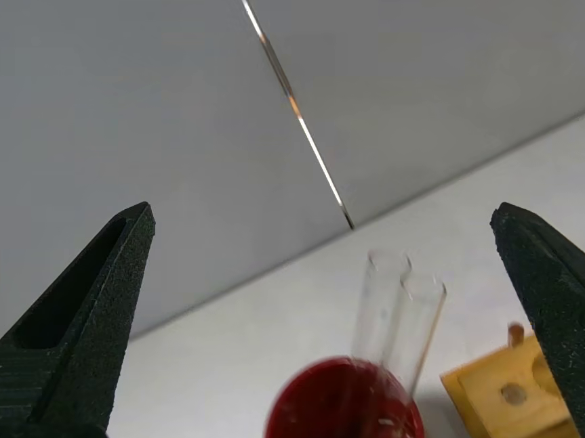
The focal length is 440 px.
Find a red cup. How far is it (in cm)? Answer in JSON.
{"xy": [326, 404], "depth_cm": 26.1}
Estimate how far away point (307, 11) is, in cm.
25.9
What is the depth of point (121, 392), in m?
0.399
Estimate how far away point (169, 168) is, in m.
0.309
